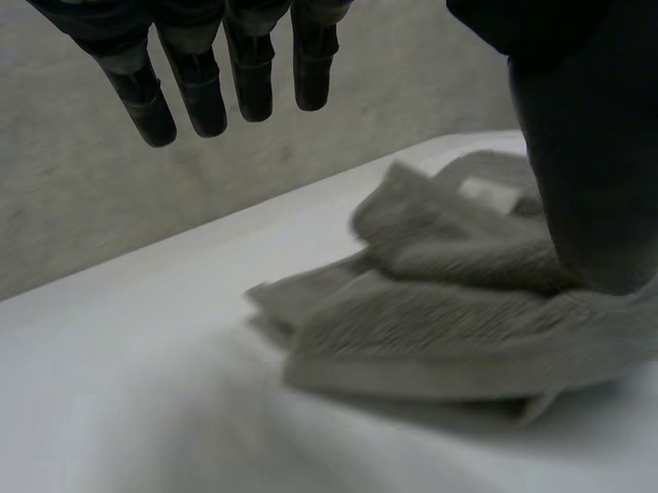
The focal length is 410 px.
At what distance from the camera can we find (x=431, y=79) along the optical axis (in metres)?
0.954

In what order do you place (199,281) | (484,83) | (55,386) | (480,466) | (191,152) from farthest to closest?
(484,83) > (191,152) > (199,281) > (55,386) > (480,466)

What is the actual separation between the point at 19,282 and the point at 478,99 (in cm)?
107.5

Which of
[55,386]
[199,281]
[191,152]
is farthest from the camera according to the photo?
[191,152]

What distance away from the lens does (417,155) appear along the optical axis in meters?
0.839

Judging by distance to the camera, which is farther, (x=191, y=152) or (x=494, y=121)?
(x=494, y=121)

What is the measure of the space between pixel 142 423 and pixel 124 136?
1.560ft

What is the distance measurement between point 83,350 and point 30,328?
12.3cm

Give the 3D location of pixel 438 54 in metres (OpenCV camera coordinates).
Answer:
(0.258, -0.465, 0.954)

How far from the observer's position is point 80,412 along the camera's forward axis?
0.267 m

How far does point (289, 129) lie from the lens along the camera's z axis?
74.9cm

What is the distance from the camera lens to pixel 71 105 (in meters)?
0.543

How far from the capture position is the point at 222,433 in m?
0.226

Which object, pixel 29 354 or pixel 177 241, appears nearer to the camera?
pixel 29 354

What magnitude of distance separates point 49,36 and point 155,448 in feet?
1.816

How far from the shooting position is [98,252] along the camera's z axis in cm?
59.0

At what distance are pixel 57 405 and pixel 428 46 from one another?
3.178 feet

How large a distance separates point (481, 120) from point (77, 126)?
957 millimetres

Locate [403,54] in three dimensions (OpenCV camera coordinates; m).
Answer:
(0.163, -0.433, 0.890)

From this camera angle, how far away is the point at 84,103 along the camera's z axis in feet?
1.809

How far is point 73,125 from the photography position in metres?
0.548

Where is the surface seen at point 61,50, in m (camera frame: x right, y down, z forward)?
(-0.354, -0.263, 0.527)

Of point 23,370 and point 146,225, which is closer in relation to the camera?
point 23,370
